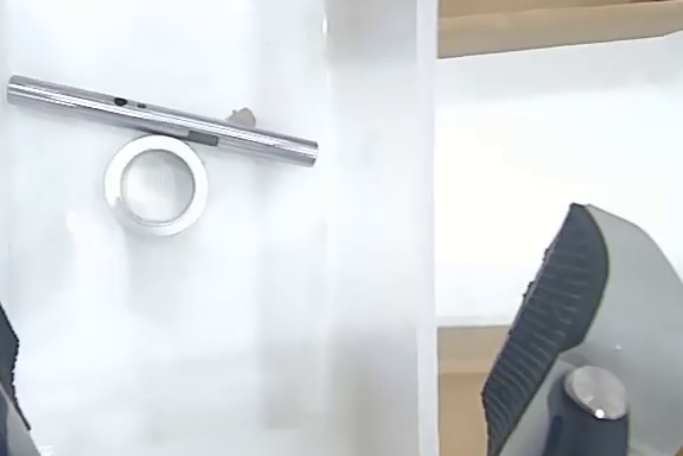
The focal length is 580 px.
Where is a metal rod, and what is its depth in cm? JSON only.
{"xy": [69, 100], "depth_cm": 27.8}
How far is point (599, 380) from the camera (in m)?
0.076
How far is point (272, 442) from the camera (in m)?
0.312
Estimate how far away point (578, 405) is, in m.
0.075
